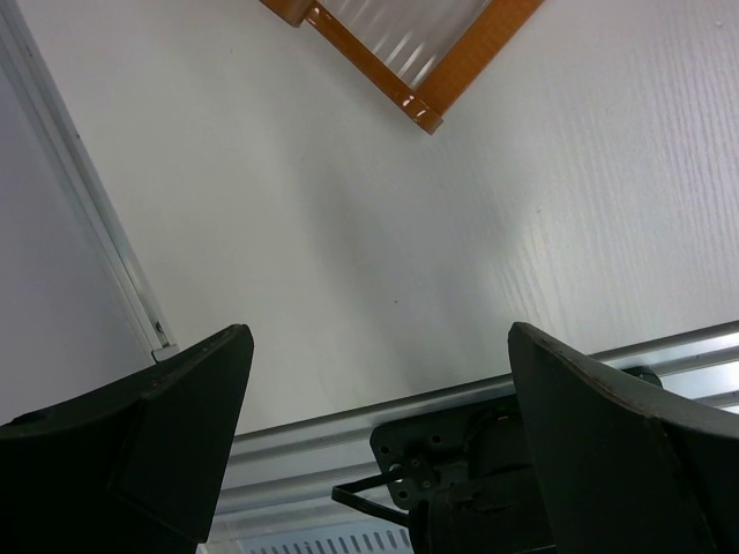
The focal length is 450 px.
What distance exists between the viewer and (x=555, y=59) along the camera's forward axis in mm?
251

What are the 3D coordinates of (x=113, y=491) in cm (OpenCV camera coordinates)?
(-4.4, 3.6, 7.5)

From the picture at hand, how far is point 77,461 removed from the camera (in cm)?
6.6

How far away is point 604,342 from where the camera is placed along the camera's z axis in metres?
0.290

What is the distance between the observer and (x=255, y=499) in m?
0.381

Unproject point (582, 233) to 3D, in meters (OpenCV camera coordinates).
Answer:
(0.127, -0.027, 0.274)

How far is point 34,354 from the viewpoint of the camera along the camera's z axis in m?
0.329

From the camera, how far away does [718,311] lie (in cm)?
27.1

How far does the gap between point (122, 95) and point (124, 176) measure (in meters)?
0.055

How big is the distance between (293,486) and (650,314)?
296mm

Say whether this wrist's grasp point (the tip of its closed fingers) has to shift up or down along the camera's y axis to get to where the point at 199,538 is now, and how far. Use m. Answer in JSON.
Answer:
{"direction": "down", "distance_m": 0.044}

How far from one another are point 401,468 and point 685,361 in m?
0.206

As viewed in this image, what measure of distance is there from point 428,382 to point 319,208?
5.69 inches

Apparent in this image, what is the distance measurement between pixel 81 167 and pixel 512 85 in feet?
1.034

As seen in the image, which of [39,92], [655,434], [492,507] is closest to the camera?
[655,434]

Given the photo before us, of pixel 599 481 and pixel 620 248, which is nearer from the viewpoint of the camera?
pixel 599 481

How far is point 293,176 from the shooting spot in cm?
30.0

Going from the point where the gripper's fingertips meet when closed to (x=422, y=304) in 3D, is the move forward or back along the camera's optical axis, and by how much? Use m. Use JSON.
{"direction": "forward", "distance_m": 0.158}

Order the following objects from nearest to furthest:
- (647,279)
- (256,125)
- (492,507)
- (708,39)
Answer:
(492,507) < (708,39) < (647,279) < (256,125)

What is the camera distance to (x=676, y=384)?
288mm

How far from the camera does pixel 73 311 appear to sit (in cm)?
35.7

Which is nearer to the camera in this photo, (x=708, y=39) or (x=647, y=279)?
(x=708, y=39)

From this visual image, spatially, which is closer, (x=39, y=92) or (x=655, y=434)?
(x=655, y=434)

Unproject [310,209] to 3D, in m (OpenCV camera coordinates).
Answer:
(-0.044, -0.046, 0.304)

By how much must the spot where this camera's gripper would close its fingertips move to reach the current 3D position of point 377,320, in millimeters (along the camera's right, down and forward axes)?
(0, 11, 167)

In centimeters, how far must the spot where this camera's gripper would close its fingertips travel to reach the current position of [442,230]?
15.6

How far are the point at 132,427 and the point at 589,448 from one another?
0.088 m
